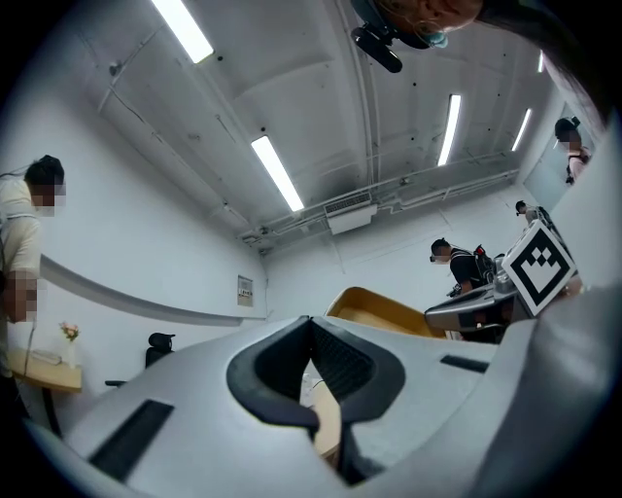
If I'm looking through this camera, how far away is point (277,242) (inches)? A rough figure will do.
142 inches
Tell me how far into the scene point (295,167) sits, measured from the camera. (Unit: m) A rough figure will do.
2.19 metres
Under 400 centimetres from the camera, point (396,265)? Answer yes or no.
yes
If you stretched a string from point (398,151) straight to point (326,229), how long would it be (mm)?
2221 millimetres
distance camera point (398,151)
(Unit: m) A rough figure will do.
2.24 metres
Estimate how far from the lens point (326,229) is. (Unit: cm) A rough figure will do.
335 centimetres
